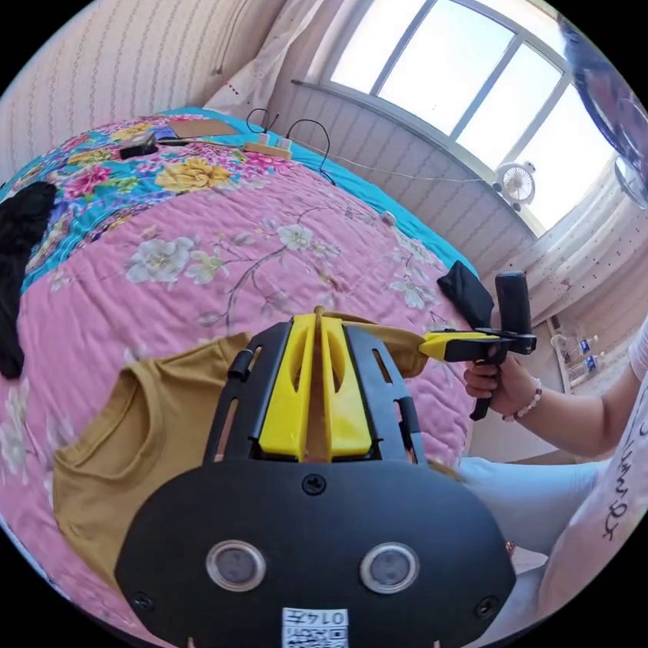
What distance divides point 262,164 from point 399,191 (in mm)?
1211

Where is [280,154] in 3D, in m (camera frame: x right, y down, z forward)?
(-0.208, -0.797, 0.814)

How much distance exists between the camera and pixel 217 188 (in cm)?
53.9

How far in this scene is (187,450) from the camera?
24.0 cm

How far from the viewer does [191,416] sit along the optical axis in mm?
265

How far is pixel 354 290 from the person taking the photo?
52.3cm

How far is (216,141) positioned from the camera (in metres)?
0.730

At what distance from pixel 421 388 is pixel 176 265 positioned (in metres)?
0.574

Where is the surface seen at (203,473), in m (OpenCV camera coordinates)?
(-0.034, 0.042, 0.047)

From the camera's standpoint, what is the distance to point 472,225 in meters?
1.336

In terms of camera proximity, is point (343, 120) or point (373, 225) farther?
point (343, 120)

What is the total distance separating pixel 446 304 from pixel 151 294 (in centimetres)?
79.8

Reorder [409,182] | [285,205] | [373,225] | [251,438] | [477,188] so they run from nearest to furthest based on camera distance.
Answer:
[251,438] → [285,205] → [373,225] → [477,188] → [409,182]

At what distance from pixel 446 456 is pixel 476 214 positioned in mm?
1678

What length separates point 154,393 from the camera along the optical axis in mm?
238

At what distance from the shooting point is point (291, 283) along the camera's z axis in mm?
454

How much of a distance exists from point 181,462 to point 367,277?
566 millimetres

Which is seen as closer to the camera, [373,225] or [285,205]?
[285,205]

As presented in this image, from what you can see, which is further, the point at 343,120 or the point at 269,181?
the point at 343,120

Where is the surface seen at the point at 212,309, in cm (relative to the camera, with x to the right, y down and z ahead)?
(-19.8, -2.5, 35.3)

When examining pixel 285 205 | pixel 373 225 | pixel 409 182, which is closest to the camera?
pixel 285 205

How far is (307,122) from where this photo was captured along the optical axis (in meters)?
1.372

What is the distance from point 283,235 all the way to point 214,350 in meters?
0.345
